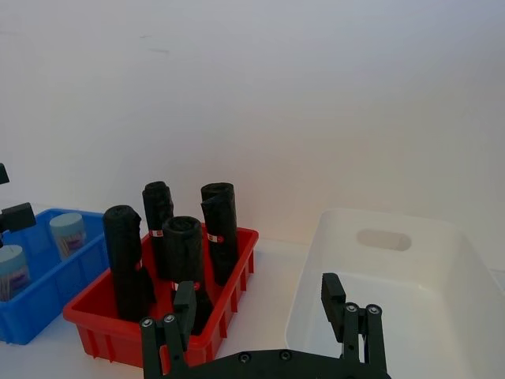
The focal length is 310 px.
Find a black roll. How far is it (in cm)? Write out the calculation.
Location: (218, 195)
Edges: (207, 235), (236, 232)
Size in the image = sqrt((236 - 207)^2 + (235 - 232)^2) = 29 px
Physical size: about 4.1 cm
Distance from the camera = focal length * physical size / size in the image = 310 * 4.1 / 29 = 43.8 cm
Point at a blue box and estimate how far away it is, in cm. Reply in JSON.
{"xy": [57, 280], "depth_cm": 42.4}
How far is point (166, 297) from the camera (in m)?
0.473
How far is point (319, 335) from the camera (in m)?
0.396
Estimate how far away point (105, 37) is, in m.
0.560
